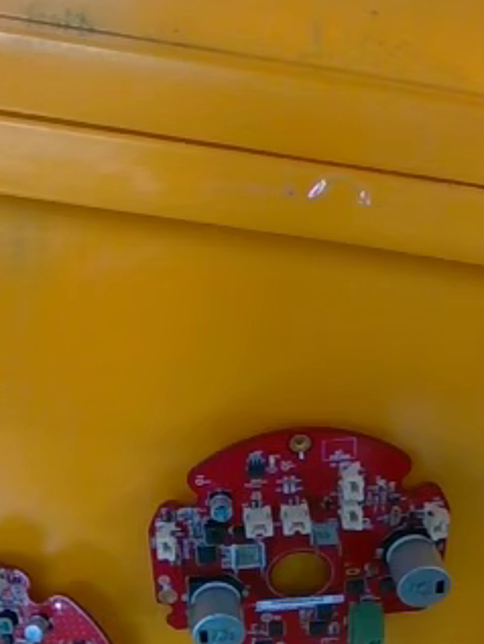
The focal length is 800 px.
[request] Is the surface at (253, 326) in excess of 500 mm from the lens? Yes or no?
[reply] No.
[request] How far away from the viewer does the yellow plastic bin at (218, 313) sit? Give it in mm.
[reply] Somewhere near 234 mm.
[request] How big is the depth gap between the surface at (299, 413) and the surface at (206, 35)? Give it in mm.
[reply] Depth difference is 33 mm.
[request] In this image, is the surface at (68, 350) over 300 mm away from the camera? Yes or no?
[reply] No.
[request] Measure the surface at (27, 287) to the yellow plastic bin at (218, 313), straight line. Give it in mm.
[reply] 56 mm
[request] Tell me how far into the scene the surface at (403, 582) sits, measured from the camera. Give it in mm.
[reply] Depth: 238 mm.
